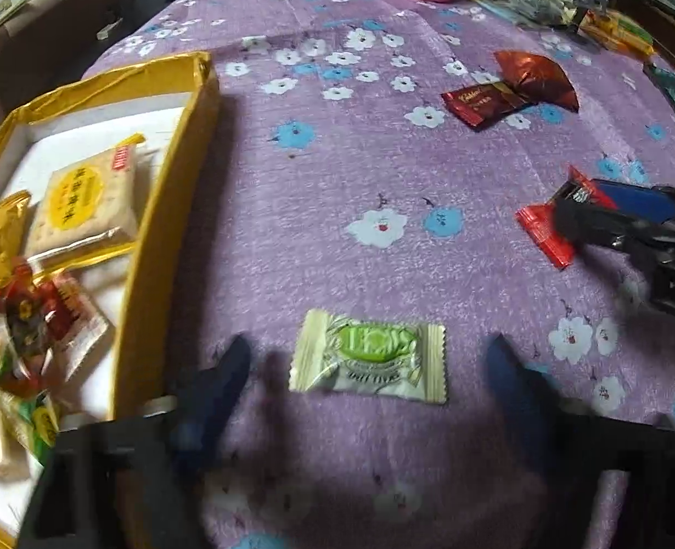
- whats closer to the camera pixel (255, 281) or pixel (228, 179)
A: pixel (228, 179)
B: pixel (255, 281)
- B
- Guess how far pixel (378, 392) is from the lens.
A: 30 mm
B: 59 mm
C: 15 mm
D: 116 mm
- D
- From this vantage point, how far off is pixel (281, 358)?
A: 426 mm
B: 235 mm
C: 774 mm
D: 129 mm
- D
- Estimate the camera's range to pixel (546, 395).
A: 132 mm
B: 74 mm
C: 236 mm
- B
